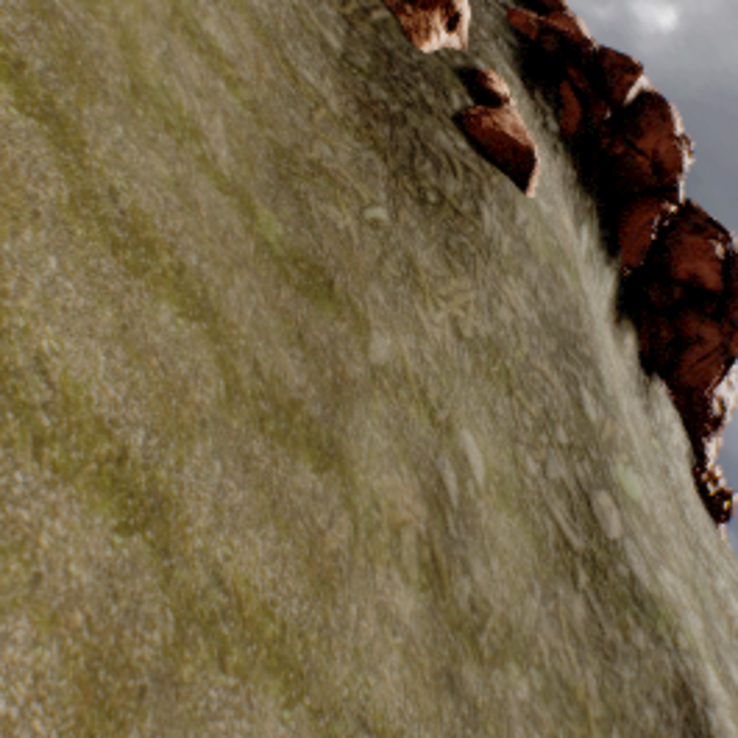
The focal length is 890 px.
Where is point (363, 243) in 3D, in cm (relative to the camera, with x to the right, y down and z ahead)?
(-5, -250, 1725)

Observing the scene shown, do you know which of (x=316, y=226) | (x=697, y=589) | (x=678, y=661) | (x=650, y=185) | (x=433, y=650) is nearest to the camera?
(x=433, y=650)

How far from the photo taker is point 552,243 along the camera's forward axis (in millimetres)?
26099

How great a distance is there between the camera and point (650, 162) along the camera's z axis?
33555mm

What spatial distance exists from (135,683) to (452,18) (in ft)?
80.5

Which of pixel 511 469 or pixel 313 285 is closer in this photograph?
pixel 313 285

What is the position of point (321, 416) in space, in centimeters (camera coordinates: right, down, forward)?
(-62, 59, 1340)

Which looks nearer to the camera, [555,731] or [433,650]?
[433,650]

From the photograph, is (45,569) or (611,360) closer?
(45,569)

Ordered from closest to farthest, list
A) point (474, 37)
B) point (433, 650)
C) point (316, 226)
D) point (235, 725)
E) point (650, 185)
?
point (235, 725) < point (433, 650) < point (316, 226) < point (474, 37) < point (650, 185)

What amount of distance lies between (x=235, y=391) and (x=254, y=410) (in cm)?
43

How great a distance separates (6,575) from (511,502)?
12.8 m

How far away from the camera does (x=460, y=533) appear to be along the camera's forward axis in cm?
1617

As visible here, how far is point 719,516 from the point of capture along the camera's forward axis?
3937 cm

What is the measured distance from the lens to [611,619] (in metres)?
19.9

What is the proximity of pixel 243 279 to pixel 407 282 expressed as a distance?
6014mm

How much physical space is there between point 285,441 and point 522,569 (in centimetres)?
746

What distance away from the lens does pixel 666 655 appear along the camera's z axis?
21.0 m

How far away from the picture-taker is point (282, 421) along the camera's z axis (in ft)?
40.6

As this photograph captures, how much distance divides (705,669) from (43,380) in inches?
756

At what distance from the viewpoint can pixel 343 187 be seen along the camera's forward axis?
17840mm

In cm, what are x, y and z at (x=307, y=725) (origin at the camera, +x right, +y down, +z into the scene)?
(-58, 373, 1056)

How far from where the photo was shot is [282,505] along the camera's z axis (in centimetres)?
1161
